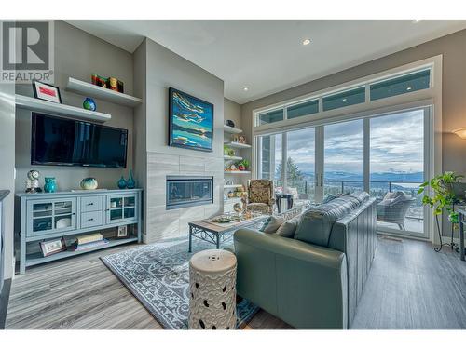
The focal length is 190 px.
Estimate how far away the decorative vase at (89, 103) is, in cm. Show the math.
Opposite edges: (82, 104), (96, 104)
True size ≈ 20.3 cm
Apparent size = 96 - 82 = 14 px
Distance = focal length * true size / apparent size = 190 * 20.3 / 14 = 275.5 cm
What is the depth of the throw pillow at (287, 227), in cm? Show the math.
Opposite edges: (296, 216), (288, 238)
True size ≈ 16.8 cm
Apparent size = sqrt((296 - 288)^2 + (238 - 216)^2) = 23 px
Distance = focal length * true size / apparent size = 190 * 16.8 / 23 = 138.8 cm
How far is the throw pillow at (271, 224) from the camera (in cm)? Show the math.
Opposite edges: (279, 216), (265, 233)
True size ≈ 17.9 cm
Apparent size = sqrt((279 - 265)^2 + (233 - 216)^2) = 22 px
Distance = focal length * true size / apparent size = 190 * 17.9 / 22 = 154.6 cm
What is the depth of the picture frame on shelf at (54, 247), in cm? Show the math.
Opposite edges: (41, 250), (64, 242)
True size ≈ 31.2 cm
Apparent size = sqrt((64 - 41)^2 + (250 - 242)^2) = 24 px
Distance = focal length * true size / apparent size = 190 * 31.2 / 24 = 247.0 cm
